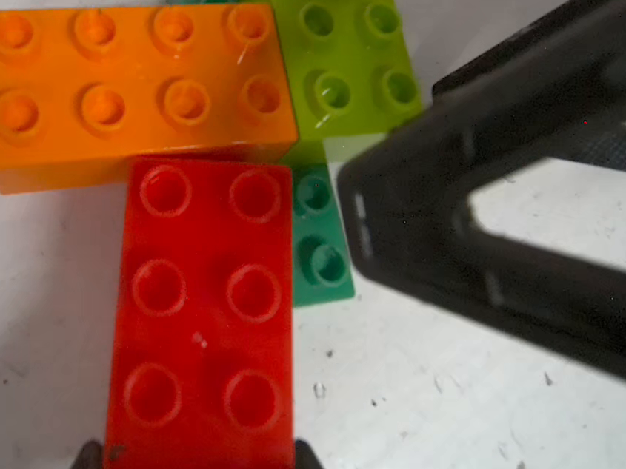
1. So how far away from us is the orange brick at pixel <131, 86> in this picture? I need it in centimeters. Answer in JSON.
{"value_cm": 9}
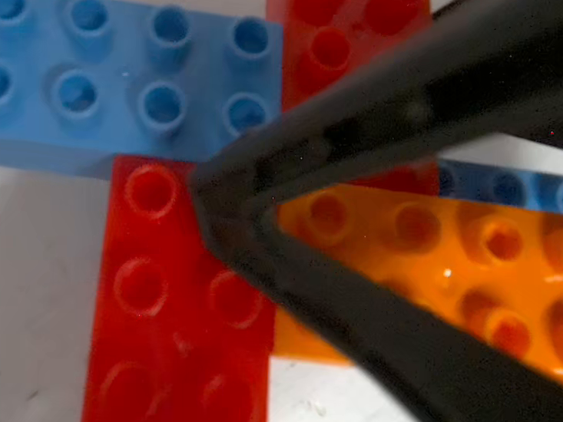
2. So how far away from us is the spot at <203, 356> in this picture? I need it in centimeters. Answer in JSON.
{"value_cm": 10}
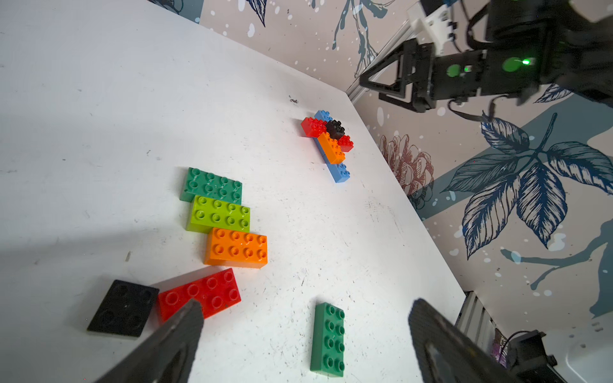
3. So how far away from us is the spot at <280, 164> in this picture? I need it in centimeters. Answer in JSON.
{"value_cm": 37}
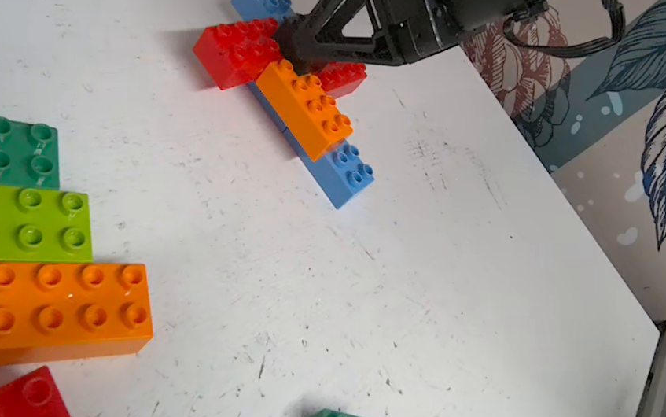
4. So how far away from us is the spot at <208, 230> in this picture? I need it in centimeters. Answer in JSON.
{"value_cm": 29}
